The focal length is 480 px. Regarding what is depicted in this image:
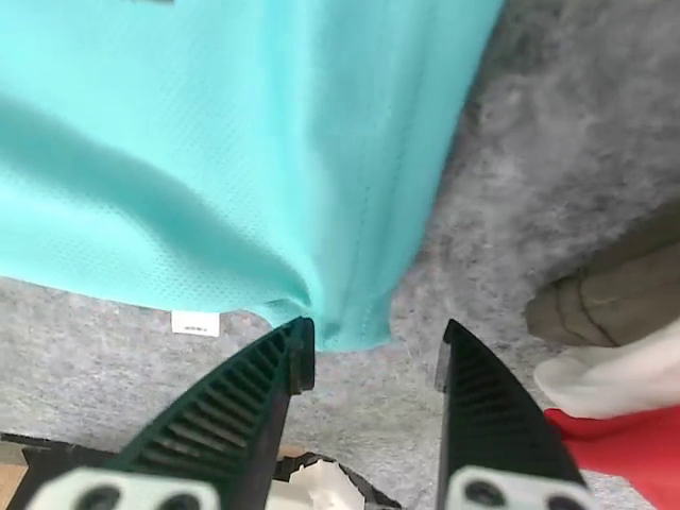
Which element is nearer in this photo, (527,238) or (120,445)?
(527,238)

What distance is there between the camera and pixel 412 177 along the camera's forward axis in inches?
4.52

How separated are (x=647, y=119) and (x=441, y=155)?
0.04 meters

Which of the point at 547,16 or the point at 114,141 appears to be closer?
the point at 547,16

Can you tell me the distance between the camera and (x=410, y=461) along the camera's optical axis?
23.2 cm

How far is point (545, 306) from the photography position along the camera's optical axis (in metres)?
0.13

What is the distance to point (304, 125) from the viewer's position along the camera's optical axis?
10.4 cm

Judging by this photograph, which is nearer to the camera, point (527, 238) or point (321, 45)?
point (321, 45)

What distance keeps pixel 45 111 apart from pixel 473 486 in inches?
4.81

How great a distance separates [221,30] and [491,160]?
6.7 cm

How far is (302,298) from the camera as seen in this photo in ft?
0.46

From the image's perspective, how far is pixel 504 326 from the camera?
0.521ft

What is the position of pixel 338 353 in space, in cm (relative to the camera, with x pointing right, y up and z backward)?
(-0.4, -3.7, -17.9)

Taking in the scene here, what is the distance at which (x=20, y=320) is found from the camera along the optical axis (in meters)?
0.18

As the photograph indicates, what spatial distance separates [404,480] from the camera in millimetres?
249

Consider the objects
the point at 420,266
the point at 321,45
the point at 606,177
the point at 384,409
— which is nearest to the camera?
the point at 321,45

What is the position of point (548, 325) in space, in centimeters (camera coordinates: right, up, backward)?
(5.4, -1.9, -12.9)

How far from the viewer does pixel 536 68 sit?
3.97 inches

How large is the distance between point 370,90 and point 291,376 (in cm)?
6.9

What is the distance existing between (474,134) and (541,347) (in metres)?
0.09

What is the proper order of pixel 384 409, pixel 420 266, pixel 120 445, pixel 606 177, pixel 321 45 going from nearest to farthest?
pixel 321 45 → pixel 606 177 → pixel 420 266 → pixel 384 409 → pixel 120 445

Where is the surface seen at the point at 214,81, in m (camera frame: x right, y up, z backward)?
(-0.030, 0.038, -0.105)
